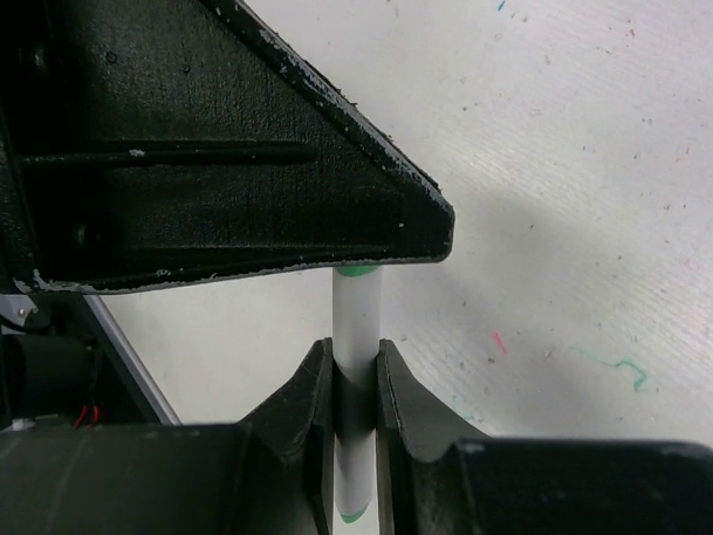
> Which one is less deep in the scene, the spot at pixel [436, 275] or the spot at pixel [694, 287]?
the spot at pixel [694, 287]
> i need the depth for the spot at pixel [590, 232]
roughly 0.227 m
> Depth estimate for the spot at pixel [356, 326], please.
roughly 0.125 m
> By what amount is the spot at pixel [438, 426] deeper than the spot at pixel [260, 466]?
roughly 0.041 m
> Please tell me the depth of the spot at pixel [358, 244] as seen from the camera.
roughly 0.095 m
